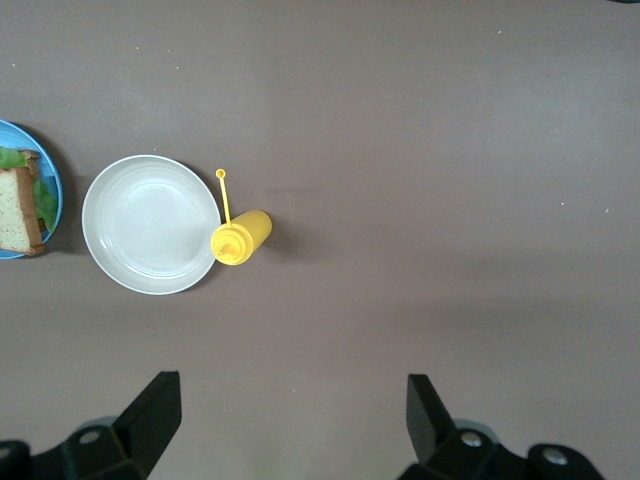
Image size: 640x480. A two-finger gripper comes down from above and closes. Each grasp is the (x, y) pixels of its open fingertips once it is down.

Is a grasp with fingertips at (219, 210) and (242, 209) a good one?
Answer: Yes

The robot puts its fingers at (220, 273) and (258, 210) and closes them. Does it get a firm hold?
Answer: Yes

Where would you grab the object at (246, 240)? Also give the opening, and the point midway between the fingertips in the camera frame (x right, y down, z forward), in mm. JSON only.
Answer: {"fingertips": [[228, 272], [245, 203]], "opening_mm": 82, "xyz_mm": [-97, -3, 437]}

